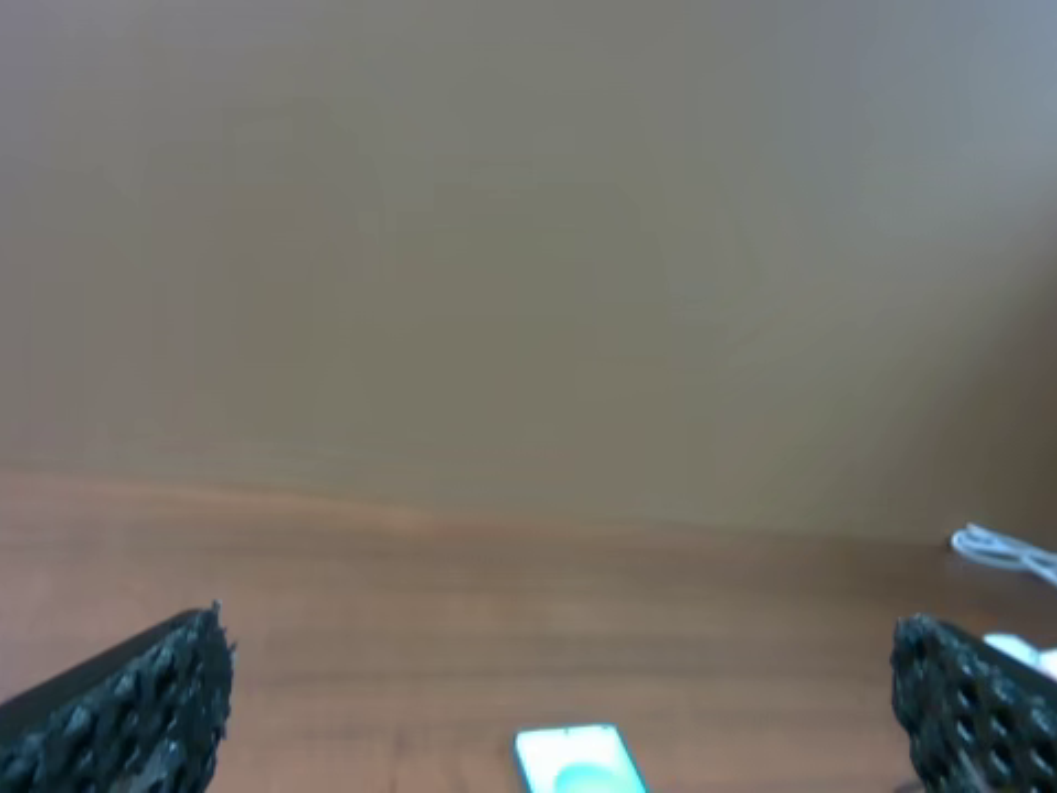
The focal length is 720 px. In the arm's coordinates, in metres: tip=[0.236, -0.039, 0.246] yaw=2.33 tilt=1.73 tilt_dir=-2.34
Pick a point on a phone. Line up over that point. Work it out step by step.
Phone: pixel (578, 761)
Where the gripper would land: below the image
Gap right in the image ≈ 0.063 m
Gap up in the image ≈ 0.257 m
Image right, in the arm's axes = (cos(yaw), sin(yaw)) = (cos(2.33), sin(2.33)) = (-0.688, 0.725)
Image up, in the arm's axes = (-sin(yaw), cos(yaw)) = (-0.725, -0.688)
Move = gap right × image right + gap up × image up = 0.063 × (-0.688, 0.725) + 0.257 × (-0.725, -0.688) = (-0.230, -0.131) m
New position = tip + move = (0.236, -0.039) + (-0.230, -0.131) = (0.006, -0.170) m
Length of the move = √((-0.230)² + (-0.131)²) = 0.265 m
Lined up before the move (within 0.02 m)? 0.265 ≥ 0.02, so no
